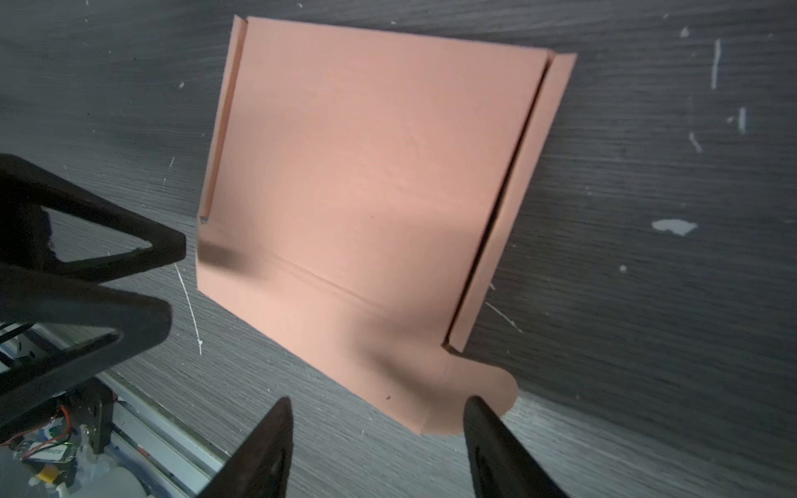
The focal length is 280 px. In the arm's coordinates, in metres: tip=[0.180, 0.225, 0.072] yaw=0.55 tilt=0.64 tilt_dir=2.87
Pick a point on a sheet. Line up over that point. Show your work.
Sheet: at (366, 194)
Spot straight below the gripper: (402, 381)
Gap right in the image: about -0.014 m
Gap up in the image: about 0.072 m
Image right, in the arm's axes = (cos(yaw), sin(yaw)) = (cos(0.55), sin(0.55)) = (0.853, 0.523)
Image up, in the arm's axes = (-sin(yaw), cos(yaw)) = (-0.523, 0.853)
Move = gap right * image right + gap up * image up = -0.014 * (0.853, 0.523) + 0.072 * (-0.523, 0.853) = (-0.050, 0.054) m
Target = tip + move = (0.180, 0.225) + (-0.050, 0.054) = (0.130, 0.279) m
Length of the move = sqrt((-0.050)^2 + 0.054^2) = 0.074 m
Lined up to begin with (within 0.02 m)? 0.074 >= 0.02, so no
